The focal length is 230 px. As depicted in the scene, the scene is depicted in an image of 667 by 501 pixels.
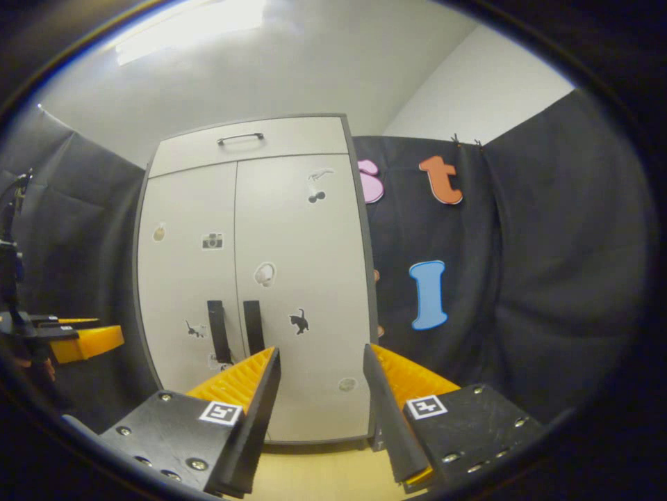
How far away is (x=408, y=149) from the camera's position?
959 millimetres

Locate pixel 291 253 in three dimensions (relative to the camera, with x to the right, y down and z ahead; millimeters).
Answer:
(-80, 7, 421)

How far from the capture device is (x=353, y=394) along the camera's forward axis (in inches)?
15.63

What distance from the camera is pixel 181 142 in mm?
446

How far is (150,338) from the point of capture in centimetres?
35.6

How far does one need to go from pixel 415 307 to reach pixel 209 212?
820 mm

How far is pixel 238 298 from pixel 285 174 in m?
0.311

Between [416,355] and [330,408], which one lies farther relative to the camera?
[416,355]

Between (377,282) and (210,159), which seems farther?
(377,282)

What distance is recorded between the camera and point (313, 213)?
435mm

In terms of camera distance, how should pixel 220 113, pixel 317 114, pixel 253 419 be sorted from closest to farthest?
pixel 253 419
pixel 317 114
pixel 220 113

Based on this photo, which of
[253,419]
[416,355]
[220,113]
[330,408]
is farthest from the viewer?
[220,113]

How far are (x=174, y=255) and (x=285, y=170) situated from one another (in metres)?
0.329

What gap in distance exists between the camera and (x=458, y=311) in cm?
83.1

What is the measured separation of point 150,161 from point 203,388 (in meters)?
0.678

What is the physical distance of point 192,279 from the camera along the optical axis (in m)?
0.399

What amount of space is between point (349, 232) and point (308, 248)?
3.56 inches

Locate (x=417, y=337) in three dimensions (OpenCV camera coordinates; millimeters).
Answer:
(362, 411, 836)

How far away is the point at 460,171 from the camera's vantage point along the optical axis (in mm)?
923

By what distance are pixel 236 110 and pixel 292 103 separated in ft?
1.819

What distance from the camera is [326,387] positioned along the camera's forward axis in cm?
38.9

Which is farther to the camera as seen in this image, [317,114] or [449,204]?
[449,204]

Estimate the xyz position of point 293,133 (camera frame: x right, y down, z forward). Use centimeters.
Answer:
(-9.5, -33.4, 48.6)
